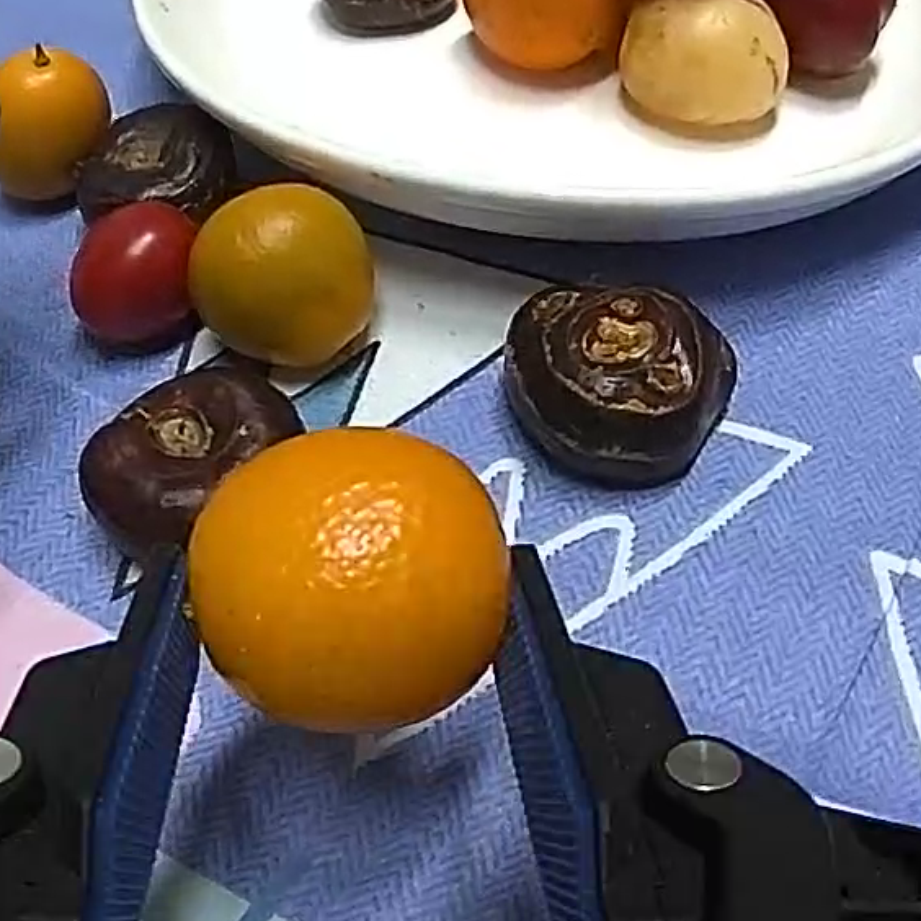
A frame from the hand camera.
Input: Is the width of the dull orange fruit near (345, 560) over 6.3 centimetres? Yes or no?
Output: no
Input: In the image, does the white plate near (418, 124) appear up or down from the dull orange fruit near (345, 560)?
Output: up
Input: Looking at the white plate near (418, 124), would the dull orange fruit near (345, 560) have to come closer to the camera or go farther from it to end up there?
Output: farther
